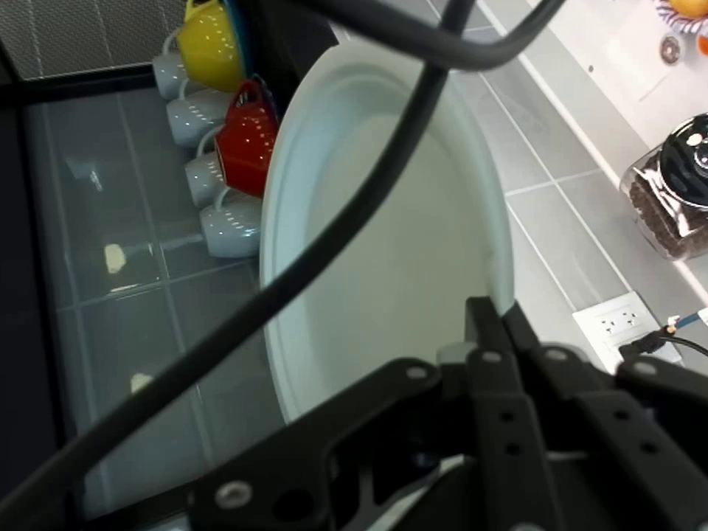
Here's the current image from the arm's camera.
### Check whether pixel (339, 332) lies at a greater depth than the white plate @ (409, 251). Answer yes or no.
yes

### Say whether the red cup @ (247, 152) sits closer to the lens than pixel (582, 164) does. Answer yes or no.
yes

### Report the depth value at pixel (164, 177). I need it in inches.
Estimated at 32.5 inches.

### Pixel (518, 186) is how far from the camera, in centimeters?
About 87.8 centimeters from the camera.

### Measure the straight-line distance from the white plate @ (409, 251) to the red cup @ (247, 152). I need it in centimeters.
Looks like 32.8 centimeters.

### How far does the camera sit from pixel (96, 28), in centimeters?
It's about 102.4 centimeters away.

